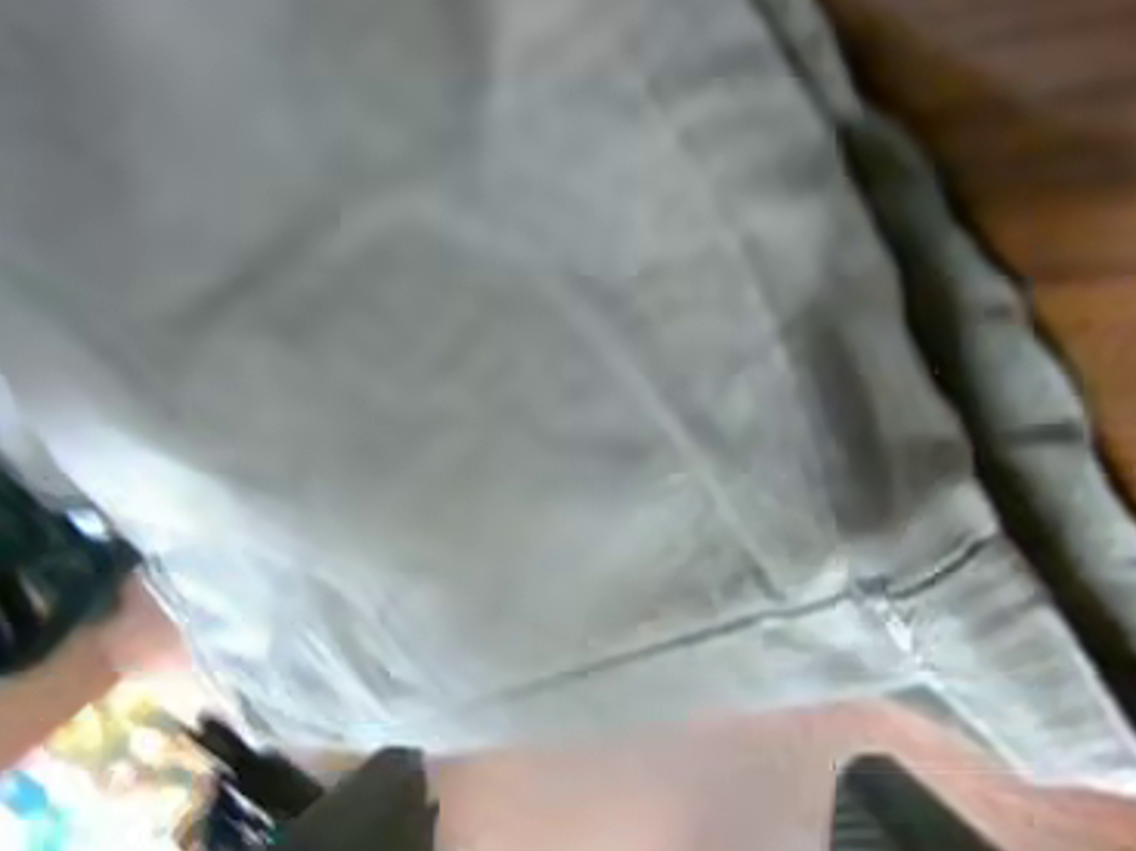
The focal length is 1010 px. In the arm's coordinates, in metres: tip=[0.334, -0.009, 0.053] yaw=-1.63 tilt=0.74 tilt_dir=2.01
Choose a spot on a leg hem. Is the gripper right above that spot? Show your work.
Leg hem: at (1044, 499)
Where the gripper would land: (929, 445)
Error right in the picture ≈ 0.015 m
Error up in the picture ≈ -0.003 m
Picture right, in the arm's axes = (cos(yaw), sin(yaw)) = (cos(-1.63), sin(-1.63)) = (-0.059, -0.998)
Picture up, in the arm's axes = (-sin(yaw), cos(yaw)) = (0.998, -0.059)
Move = error right × picture right + error up × picture up = 0.015 × (-0.059, -0.998) + (-0.003) × (0.998, -0.059) = (-0.004, -0.015) m
New position = tip + move = (0.334, -0.009) + (-0.004, -0.015) = (0.330, -0.024) m
Length of the move = √((-0.004)² + (-0.015)²) = 0.016 m
Lined up (within 0.02 m)? 0.016 < 0.02, so yes
